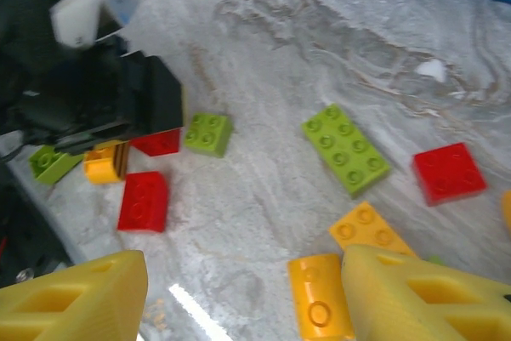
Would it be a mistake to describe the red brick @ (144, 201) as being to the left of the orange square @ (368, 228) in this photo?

no

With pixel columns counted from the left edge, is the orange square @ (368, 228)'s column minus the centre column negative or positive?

positive

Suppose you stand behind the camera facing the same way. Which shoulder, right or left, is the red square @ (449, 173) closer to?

right

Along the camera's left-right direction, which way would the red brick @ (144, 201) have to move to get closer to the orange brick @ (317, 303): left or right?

right

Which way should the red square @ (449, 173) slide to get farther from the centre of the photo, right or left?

right

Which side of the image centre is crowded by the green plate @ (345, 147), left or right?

right

